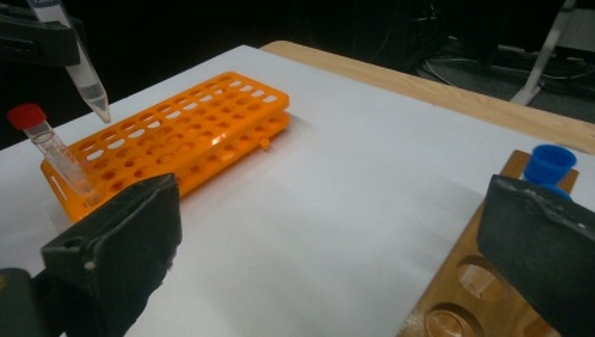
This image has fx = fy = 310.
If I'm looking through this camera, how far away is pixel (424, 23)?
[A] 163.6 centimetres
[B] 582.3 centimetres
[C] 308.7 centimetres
A

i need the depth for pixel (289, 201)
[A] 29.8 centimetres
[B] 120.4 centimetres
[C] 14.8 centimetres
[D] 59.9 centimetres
A

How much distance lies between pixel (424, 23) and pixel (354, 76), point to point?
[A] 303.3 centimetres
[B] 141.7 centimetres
B

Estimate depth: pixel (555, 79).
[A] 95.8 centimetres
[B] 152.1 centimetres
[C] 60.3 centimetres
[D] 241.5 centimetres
B

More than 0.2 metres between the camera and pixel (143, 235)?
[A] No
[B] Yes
A

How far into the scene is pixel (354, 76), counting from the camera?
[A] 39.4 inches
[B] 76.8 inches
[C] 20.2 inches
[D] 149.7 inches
C

